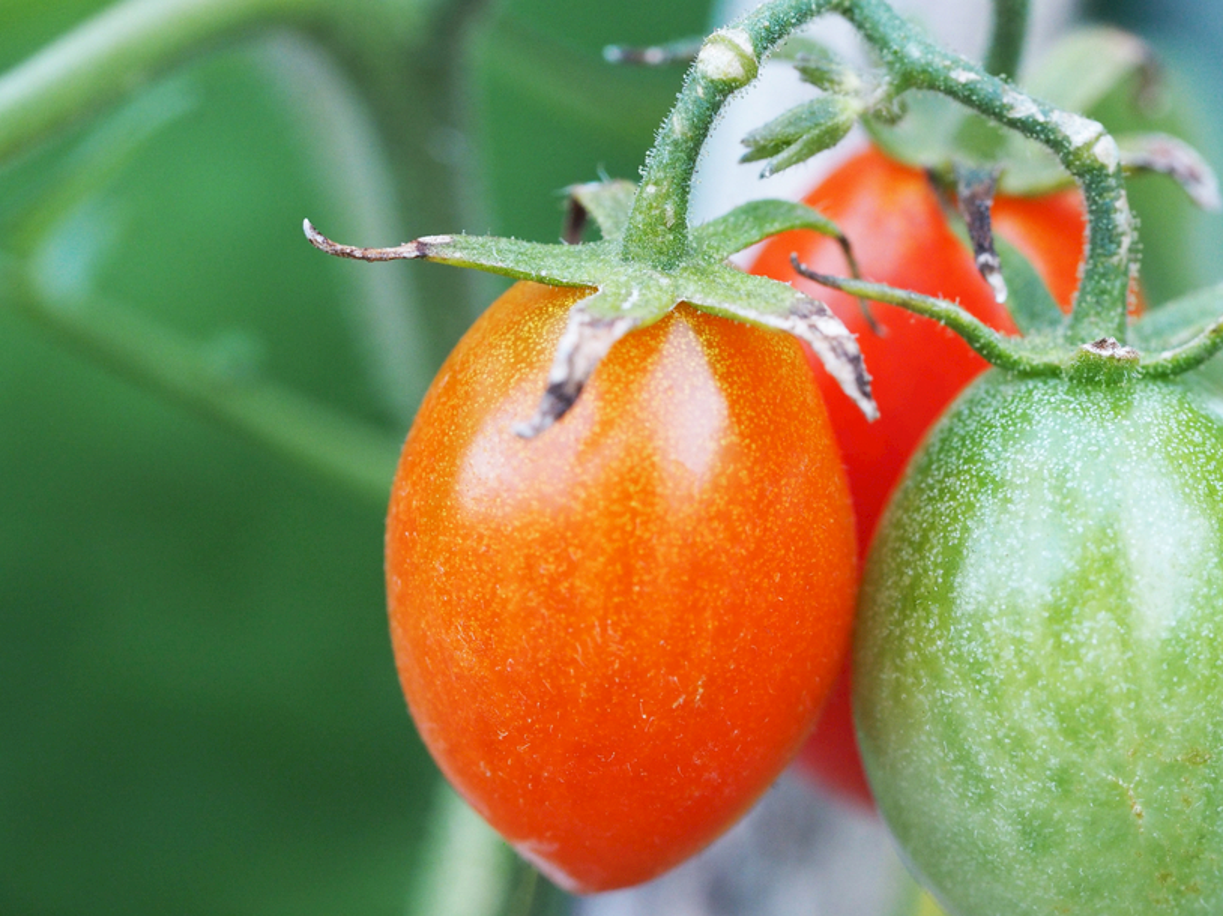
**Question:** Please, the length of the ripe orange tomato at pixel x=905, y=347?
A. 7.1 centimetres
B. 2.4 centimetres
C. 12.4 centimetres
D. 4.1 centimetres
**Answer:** D. 4.1 centimetres

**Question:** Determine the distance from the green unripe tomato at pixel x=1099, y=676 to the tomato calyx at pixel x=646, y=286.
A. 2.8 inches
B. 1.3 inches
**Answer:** B. 1.3 inches

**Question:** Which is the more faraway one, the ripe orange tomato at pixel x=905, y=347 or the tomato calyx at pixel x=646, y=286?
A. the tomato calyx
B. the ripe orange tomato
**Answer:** B. the ripe orange tomato

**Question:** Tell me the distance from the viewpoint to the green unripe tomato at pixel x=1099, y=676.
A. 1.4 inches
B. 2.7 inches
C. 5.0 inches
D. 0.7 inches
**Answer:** C. 5.0 inches

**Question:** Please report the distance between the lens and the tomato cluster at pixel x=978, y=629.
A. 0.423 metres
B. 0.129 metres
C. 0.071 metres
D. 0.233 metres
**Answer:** B. 0.129 metres

